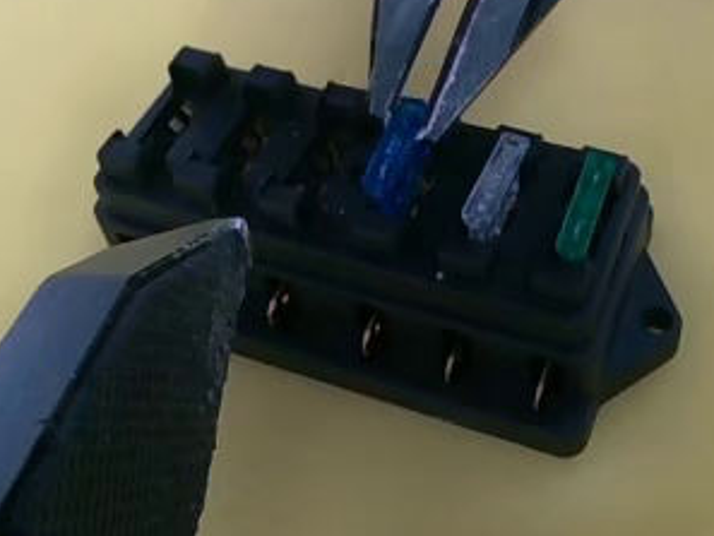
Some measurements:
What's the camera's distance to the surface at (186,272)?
8.8 centimetres
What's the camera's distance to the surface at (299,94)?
18.1 centimetres
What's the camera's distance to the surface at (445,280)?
16.0 centimetres
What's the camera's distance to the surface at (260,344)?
18.2 centimetres
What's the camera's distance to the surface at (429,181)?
17.0 centimetres
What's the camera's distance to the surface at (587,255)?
15.6 centimetres
